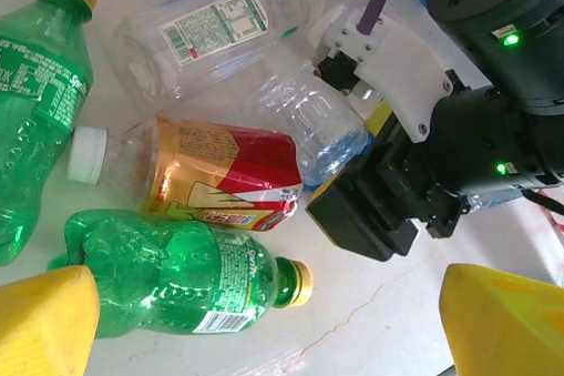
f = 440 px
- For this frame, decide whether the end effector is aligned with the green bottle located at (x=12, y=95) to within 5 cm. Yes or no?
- no
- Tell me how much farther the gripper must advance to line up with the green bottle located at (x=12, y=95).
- 11.5 cm
